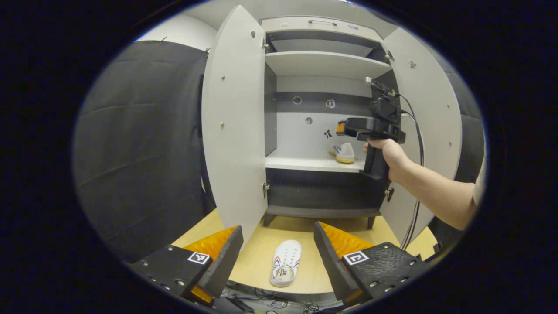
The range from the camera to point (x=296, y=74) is 587 mm.
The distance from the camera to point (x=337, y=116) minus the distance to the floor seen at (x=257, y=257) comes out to 242 mm.
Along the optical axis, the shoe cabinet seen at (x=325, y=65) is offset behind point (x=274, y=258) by 97 mm.
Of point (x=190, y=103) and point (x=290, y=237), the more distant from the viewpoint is point (x=190, y=103).
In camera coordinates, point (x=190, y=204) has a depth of 861 mm.
